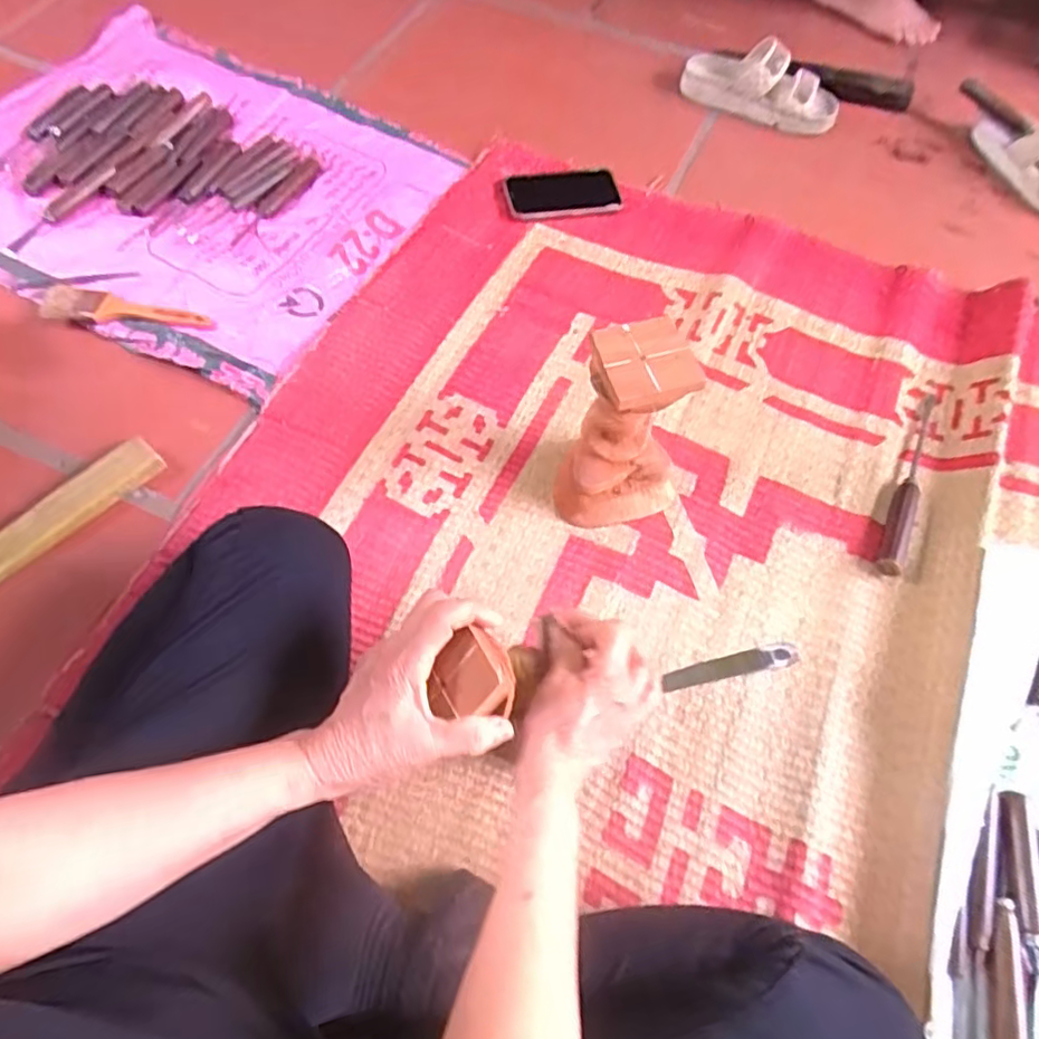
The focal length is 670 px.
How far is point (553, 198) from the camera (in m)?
0.884
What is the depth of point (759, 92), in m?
0.930
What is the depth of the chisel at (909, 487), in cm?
69.9
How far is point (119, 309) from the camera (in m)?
0.750
